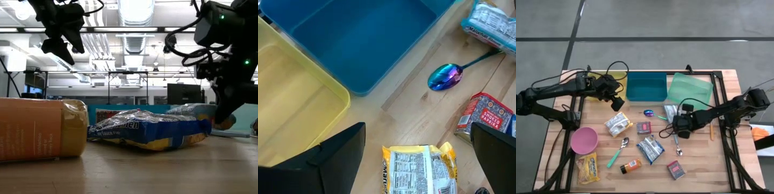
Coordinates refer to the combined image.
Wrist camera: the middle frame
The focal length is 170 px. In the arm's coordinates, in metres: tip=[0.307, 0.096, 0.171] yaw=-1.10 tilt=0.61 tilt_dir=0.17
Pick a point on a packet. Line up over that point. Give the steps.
Packet: pixel (496, 27)
Where the gripper would land: (387, 136)
Gap right in the image ≈ 0.192 m
Gap up in the image ≈ 0.196 m
Image right, in the arm's axes = (cos(yaw), sin(yaw)) = (cos(-1.10), sin(-1.10)) = (0.454, -0.891)
Image up, in the arm's axes = (-sin(yaw), cos(yaw)) = (0.891, 0.454)
Move = gap right × image right + gap up × image up = 0.192 × (0.454, -0.891) + 0.196 × (0.891, 0.454) = (0.262, -0.082) m
Goal = tip + move = (0.307, 0.096) + (0.262, -0.082) = (0.569, 0.014) m
Distance to move = √(0.262² + (-0.082)²) = 0.275 m
Lined up to begin with (within 0.02 m)? 0.275 ≥ 0.02, so no
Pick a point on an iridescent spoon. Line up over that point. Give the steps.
Iridescent spoon: pixel (445, 76)
Where the gripper would land: (387, 136)
Gap right in the image ≈ 0.100 m
Gap up in the image ≈ 0.104 m
Image right, in the arm's axes = (cos(yaw), sin(yaw)) = (cos(-1.10), sin(-1.10)) = (0.454, -0.891)
Image up, in the arm's axes = (-sin(yaw), cos(yaw)) = (0.891, 0.454)
Move = gap right × image right + gap up × image up = 0.100 × (0.454, -0.891) + 0.104 × (0.891, 0.454) = (0.138, -0.042) m
Goal = tip + move = (0.307, 0.096) + (0.138, -0.042) = (0.445, 0.054) m
Distance to move = √(0.138² + (-0.042)²) = 0.144 m
Lined up to begin with (within 0.02 m)? 0.144 ≥ 0.02, so no
